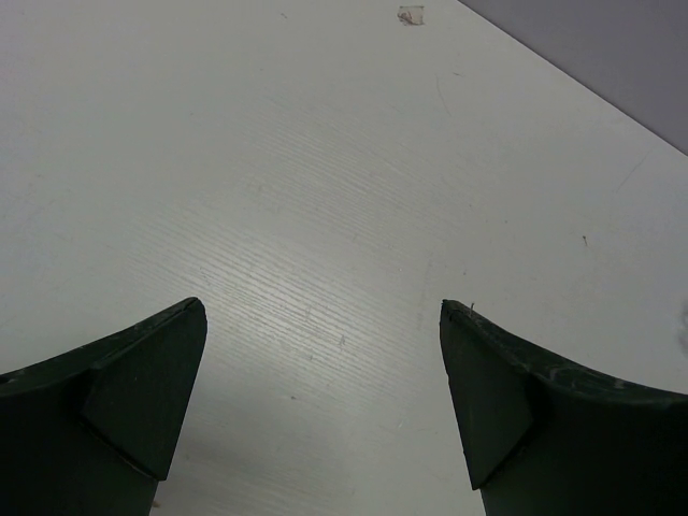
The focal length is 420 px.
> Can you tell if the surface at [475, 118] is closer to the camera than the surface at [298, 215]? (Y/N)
N
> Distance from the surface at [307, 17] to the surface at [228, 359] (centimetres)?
I'd say 28.6 cm.
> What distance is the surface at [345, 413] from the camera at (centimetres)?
The surface at [345, 413] sits about 29.3 cm away.
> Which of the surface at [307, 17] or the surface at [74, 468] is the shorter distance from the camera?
Going with the surface at [74, 468].
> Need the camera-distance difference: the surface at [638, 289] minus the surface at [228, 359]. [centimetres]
12.3 cm.
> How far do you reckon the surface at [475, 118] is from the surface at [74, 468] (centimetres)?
About 39.5 cm apart.
